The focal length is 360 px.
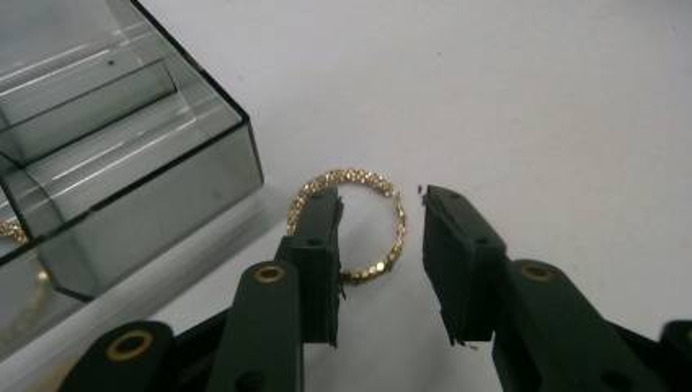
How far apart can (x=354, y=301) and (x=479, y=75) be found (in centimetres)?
12.4

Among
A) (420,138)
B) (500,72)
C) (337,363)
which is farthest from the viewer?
(500,72)

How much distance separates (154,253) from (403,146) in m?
0.100

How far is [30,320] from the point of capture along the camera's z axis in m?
0.090

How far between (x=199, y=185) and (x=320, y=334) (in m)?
0.053

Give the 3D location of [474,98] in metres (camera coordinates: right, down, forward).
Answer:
(0.059, -0.045, 0.163)

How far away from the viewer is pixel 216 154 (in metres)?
0.093

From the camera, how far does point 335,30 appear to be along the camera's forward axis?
7.19 inches

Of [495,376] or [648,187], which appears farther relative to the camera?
[648,187]

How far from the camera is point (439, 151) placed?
5.80 inches

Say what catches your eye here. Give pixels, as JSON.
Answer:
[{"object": "smoky clear compartment box", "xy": [123, 147]}, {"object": "gold beaded ring", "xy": [354, 175]}]

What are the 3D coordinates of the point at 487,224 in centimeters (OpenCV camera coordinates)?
(3.1, 0.6, 7.7)

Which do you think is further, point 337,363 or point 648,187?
point 648,187

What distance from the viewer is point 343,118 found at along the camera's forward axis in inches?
6.04

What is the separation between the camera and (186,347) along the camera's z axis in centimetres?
5.9

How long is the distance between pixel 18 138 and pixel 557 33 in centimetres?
24.3

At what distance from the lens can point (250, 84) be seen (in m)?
0.161

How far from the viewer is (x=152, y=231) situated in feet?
0.322
